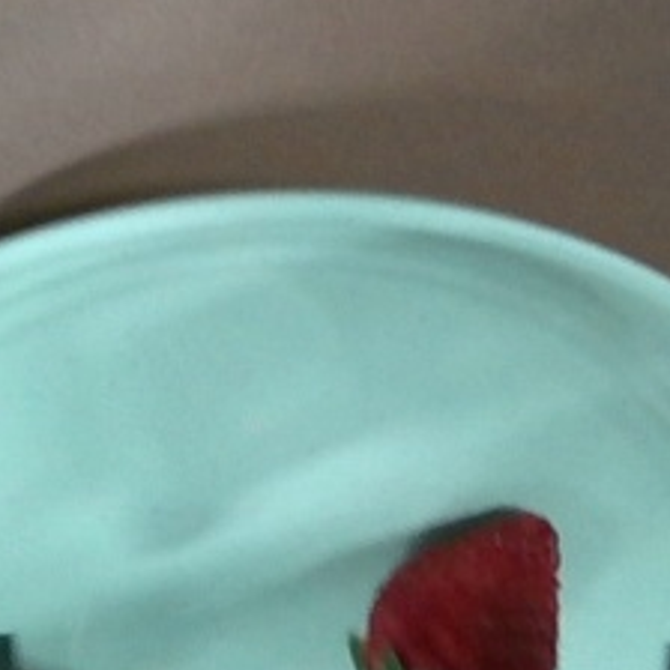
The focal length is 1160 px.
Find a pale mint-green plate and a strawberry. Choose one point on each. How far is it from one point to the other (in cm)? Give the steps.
Pale mint-green plate: pixel (145, 438), depth ≈ 17.2 cm
Strawberry: pixel (456, 656), depth ≈ 18.3 cm
Offset across the image ≈ 5.9 cm
Depth offset = 18.3 - 17.2 = 1.1 cm
Distance = √(offset across the image² + depth offset²) = √(5.9² + 1.1²) = 6.0 cm
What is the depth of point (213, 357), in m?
0.167
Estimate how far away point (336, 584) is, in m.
0.188
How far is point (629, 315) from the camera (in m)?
0.158
